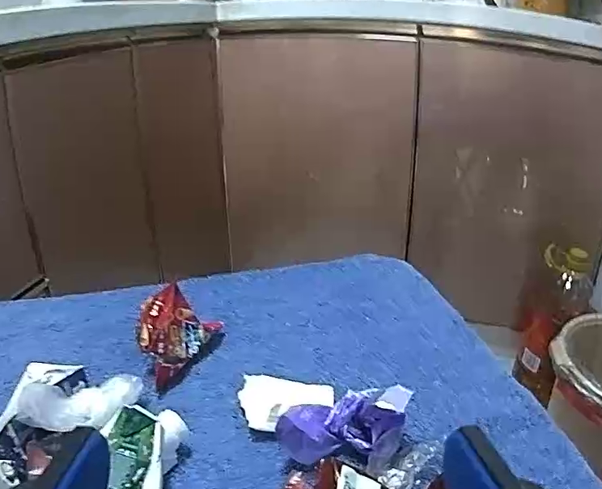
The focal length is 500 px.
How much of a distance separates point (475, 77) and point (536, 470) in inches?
32.49

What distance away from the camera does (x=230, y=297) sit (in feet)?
1.718

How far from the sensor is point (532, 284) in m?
1.056

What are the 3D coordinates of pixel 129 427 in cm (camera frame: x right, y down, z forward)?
(-12.0, 12.7, 31.6)

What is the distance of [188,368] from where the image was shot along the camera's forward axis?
0.419 meters

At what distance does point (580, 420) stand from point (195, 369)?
2.041 ft

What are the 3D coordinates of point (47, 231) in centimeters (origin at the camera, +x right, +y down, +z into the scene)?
(-37.3, -2.6, 66.9)

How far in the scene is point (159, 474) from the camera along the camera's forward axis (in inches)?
11.13

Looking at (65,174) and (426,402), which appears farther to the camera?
(65,174)

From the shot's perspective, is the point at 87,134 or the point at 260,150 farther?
the point at 260,150

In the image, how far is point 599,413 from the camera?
0.629 m

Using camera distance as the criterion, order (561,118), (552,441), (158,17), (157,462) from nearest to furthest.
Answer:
(157,462)
(552,441)
(158,17)
(561,118)

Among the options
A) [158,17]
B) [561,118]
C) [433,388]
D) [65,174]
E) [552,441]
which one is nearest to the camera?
[552,441]

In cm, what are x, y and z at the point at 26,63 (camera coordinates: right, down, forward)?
(-37.0, -25.9, 57.7)

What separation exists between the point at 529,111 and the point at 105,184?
0.823 m

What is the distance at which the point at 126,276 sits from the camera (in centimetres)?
87.9

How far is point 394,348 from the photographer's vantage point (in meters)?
0.444

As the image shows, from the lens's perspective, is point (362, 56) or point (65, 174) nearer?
point (65, 174)

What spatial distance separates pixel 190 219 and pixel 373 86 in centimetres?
48.8

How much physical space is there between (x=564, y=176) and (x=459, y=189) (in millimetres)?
237

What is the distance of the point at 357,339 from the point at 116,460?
0.246 meters

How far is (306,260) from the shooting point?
122.7cm

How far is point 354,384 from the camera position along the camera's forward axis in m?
0.401
